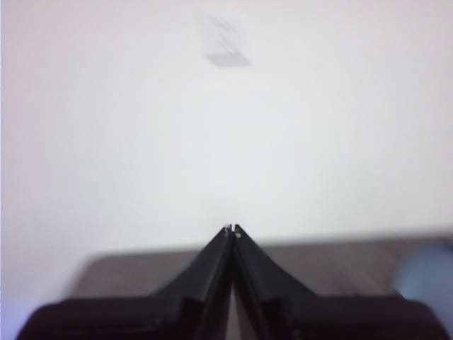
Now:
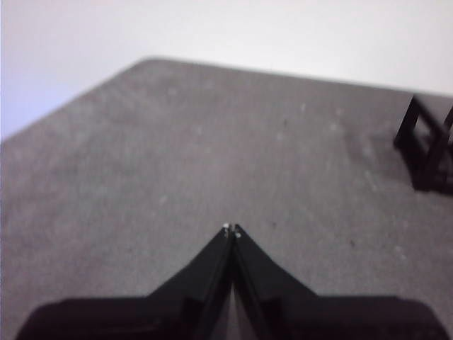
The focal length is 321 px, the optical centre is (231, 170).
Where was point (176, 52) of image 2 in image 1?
[113, 251]
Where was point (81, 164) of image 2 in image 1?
out of view
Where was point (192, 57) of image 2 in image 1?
[128, 252]
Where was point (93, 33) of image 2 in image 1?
[33, 252]
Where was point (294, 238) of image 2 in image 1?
out of view
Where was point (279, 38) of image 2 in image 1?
[199, 224]
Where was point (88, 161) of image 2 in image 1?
out of view
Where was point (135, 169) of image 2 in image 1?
out of view
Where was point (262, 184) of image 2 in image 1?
out of view
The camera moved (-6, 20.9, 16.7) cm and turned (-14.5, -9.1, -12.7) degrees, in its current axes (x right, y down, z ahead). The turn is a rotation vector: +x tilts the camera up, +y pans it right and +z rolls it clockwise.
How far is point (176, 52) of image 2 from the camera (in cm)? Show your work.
In image 1: (113, 251)
Lens distortion: small
Corrected for the turn = (113, 251) rotated by (14.5, 9.1, 12.7) degrees = (165, 146)
Disparity in y = 146 - 52 = 94 px
Pixels from centre = 146 - 170 = -24 px
Depth = (focal length * move down - pixels from centre * move ahead) / disparity = (321 * 20.9 - (-24) * 16.7) / 94 = (6708.9 - (-400.8)) / 94 = 7109.7 / 94 = 75.6 cm
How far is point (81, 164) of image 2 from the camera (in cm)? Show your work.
In image 1: out of view, so can't triangulate
Estimated depth: about 36.9 cm
